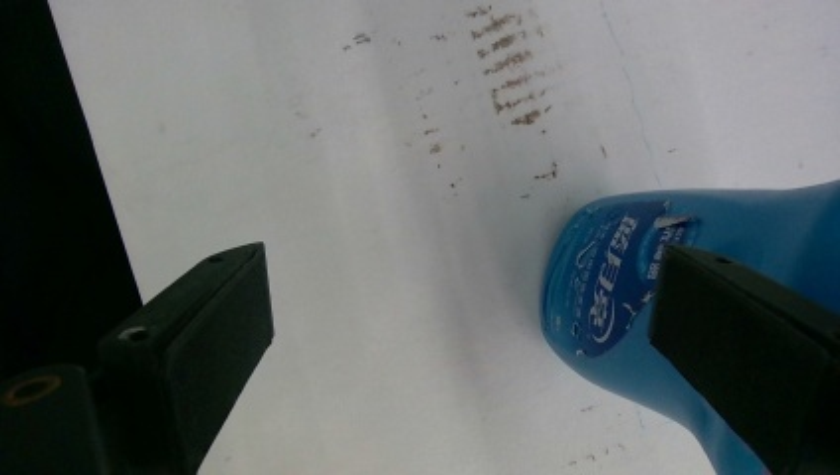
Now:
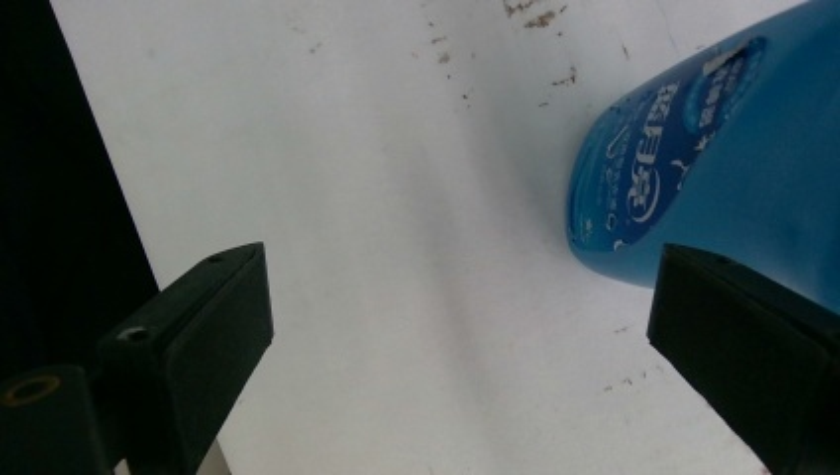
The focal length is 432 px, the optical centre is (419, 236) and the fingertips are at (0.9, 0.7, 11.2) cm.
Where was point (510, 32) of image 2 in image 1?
[497, 128]
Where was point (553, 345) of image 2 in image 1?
[523, 420]
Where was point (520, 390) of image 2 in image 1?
[491, 460]
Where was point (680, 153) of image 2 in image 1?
[630, 297]
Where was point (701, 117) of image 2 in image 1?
[649, 269]
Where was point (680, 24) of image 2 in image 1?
[655, 129]
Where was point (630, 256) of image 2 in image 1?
[590, 366]
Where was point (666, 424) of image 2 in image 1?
out of view
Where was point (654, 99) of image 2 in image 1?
[618, 226]
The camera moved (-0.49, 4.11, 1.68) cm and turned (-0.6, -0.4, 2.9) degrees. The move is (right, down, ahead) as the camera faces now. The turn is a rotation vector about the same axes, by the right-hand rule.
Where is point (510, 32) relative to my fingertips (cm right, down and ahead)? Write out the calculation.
Same point in image 1: (497, 128)
Lens distortion: small
Without the rotation = (497, 128) rotated by (0.6, 0.4, -2.9) degrees = (495, 119)
Shift in y = 119 - 32 = 87 px
Pixels from centre = 119 - 236 = -117 px
Depth = (focal length * move down - pixels from centre * move ahead) / shift = (432 * 4.11 - (-117) * 1.68) / 87 = (1775.52 - (-196.56)) / 87 = 1972.08 / 87 = 22.7 cm
Right of the camera = (x - centre x) * depth / focal length = (510 - 419) * 22.7 / 432 = 4.8 cm
Down from the camera = (y - centre y) * depth / focal length = (32 - 236) * 22.7 / 432 = -10.7 cm
Offset = (right, down, depth) - fingertips = (4.8, -10.7, 22.7) - (0.9, 0.7, 11.2) = (3.9, -11.4, 11.5) cm
Would the fingertips close on that exact spot? no
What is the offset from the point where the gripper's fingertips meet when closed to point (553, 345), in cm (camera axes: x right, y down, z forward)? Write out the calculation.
Same point in image 1: (523, 420)
Lens distortion: small
Without the rotation = (523, 420) rotated by (0.6, 0.4, -2.9) degrees = (535, 409)
Shift in y = 409 - 345 = 64 px
Pixels from centre = 409 - 236 = 173 px
Depth = (focal length * move down - pixels from centre * move ahead) / shift = (432 * 4.11 - 173 * 1.68) / 64 = (1775.52 - 290.64) / 64 = 1484.88 / 64 = 23.2 cm
Right of the camera = (x - centre x) * depth / focal length = (553 - 419) * 23.2 / 432 = 7.2 cm
Down from the camera = (y - centre y) * depth / focal length = (345 - 236) * 23.2 / 432 = 5.9 cm
Offset = (right, down, depth) - fingertips = (7.2, 5.9, 23.2) - (0.9, 0.7, 11.2) = (6.3, 5.2, 12.0) cm
Would the fingertips close on that exact spot? no
